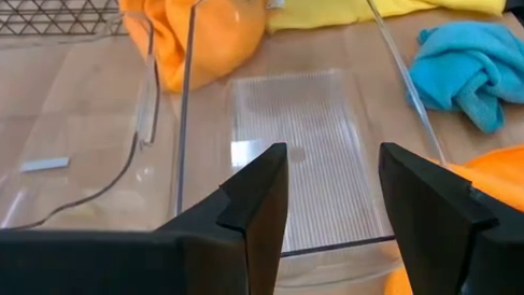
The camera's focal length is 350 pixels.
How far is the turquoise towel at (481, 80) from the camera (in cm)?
37.0
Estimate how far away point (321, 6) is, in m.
0.45
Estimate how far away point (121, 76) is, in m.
0.39
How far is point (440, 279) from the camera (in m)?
0.07
